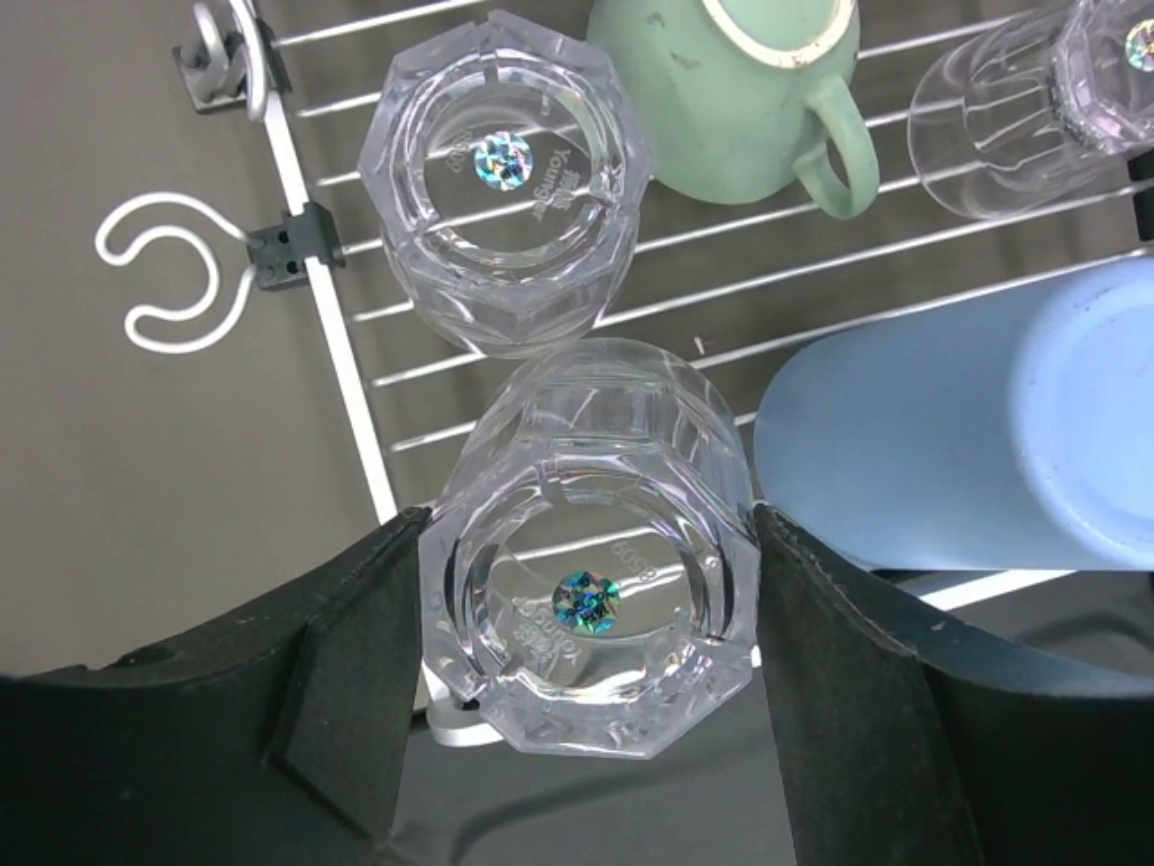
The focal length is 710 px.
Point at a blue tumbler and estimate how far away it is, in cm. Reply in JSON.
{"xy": [976, 433], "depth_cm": 14.1}
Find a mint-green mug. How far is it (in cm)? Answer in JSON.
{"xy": [734, 82], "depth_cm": 19.6}
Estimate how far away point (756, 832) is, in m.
0.319
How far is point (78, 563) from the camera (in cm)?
28.5
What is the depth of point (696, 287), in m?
0.296
